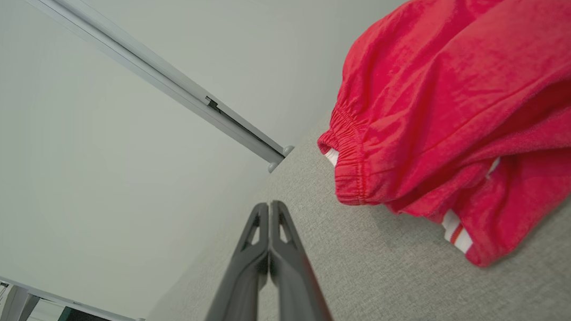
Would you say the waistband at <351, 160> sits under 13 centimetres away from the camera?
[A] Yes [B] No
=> B
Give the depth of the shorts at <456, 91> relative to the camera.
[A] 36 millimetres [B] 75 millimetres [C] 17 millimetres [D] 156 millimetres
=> D
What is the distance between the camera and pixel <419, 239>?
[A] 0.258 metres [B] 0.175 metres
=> B
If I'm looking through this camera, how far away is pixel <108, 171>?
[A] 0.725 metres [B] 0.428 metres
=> A
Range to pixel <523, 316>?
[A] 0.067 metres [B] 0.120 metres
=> B
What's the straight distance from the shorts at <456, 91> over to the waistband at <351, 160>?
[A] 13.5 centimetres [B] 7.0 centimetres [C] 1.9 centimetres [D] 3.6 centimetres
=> B
